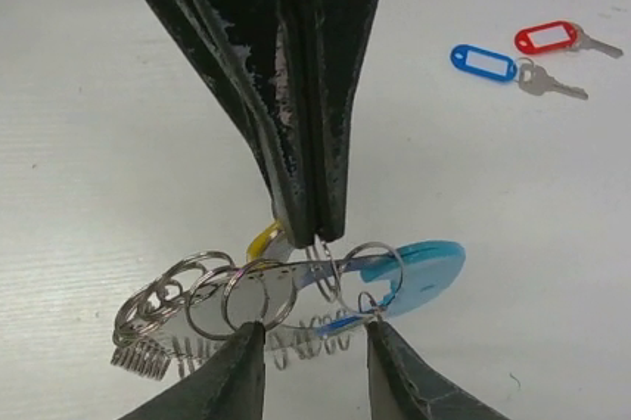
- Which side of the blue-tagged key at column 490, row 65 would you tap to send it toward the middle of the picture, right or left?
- right
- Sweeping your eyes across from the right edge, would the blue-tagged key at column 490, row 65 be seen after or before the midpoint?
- before
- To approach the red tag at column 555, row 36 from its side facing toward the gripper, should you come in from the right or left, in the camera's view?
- left
